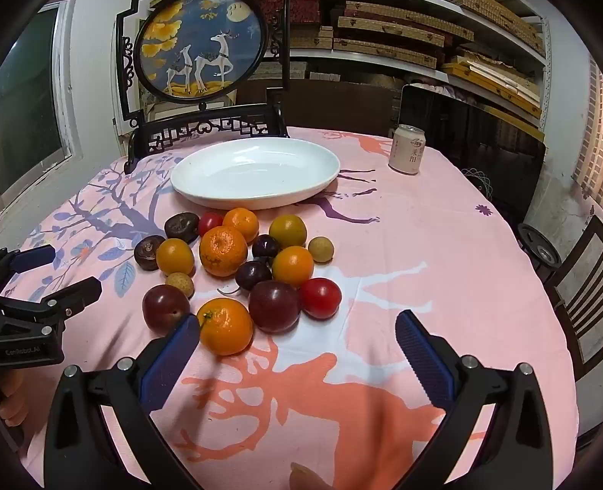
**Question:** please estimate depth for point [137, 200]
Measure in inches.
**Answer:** 12.1 inches

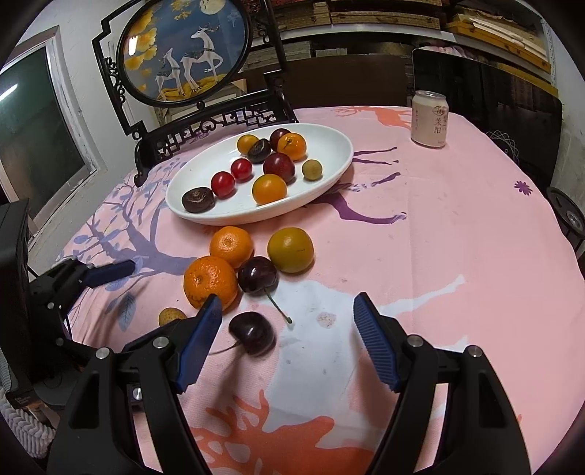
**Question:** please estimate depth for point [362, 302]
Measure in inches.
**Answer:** 4.2 inches

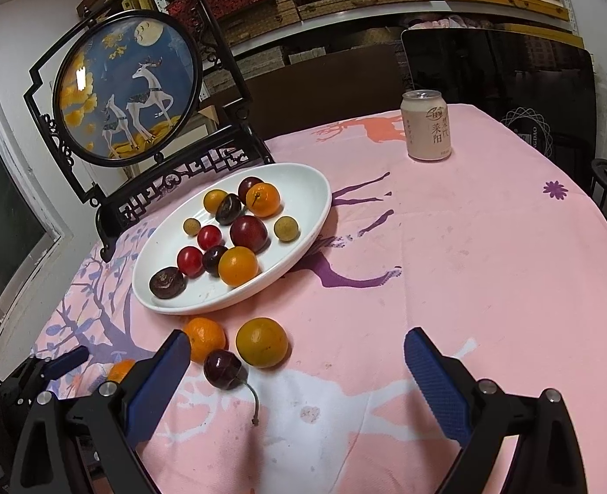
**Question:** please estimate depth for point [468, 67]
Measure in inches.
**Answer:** 59.1 inches

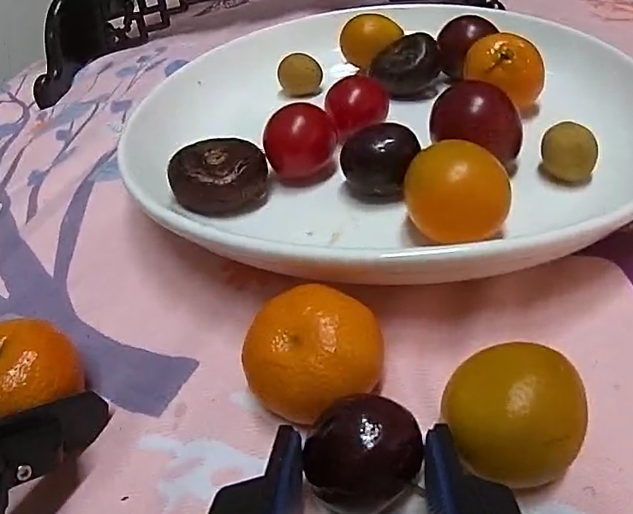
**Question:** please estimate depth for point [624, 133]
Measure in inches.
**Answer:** 8.2 inches

